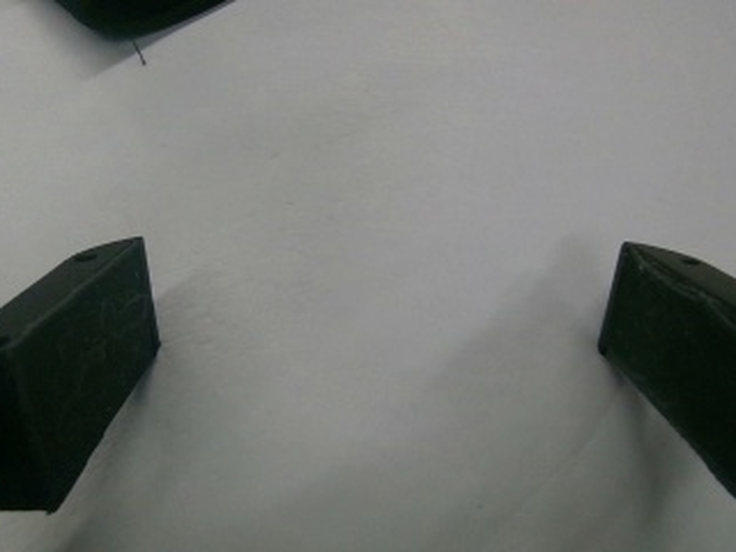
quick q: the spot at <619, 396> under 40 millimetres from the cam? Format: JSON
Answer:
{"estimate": false}
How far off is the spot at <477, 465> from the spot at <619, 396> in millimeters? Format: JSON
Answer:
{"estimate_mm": 32}
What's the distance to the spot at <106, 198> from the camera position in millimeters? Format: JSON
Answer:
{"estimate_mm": 110}
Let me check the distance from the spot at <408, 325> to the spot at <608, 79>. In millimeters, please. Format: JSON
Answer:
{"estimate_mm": 89}
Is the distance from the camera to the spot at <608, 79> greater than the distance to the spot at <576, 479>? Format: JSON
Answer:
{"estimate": true}
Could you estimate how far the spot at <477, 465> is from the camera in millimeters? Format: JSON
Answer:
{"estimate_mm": 92}
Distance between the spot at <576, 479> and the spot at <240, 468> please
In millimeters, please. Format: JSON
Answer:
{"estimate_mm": 61}
